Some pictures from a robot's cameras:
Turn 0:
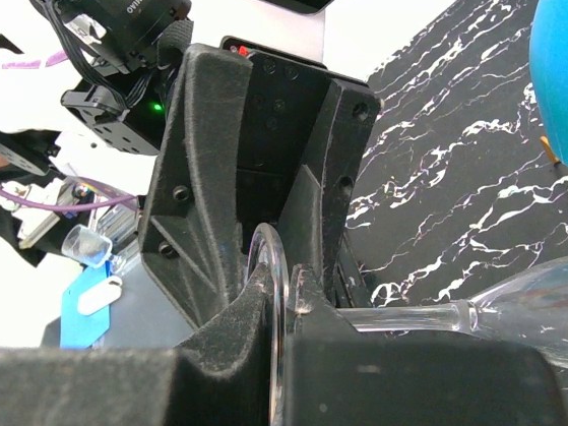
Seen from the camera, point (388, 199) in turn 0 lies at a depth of 549 mm.
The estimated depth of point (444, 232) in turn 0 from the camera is 470 mm.
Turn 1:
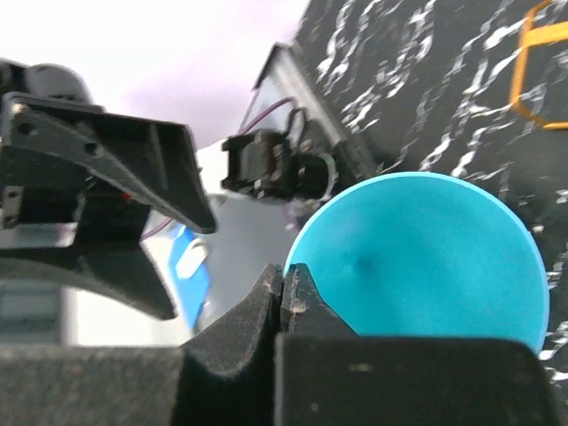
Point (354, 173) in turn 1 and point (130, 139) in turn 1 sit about 334 mm from each other.
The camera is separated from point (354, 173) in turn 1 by 553 mm.
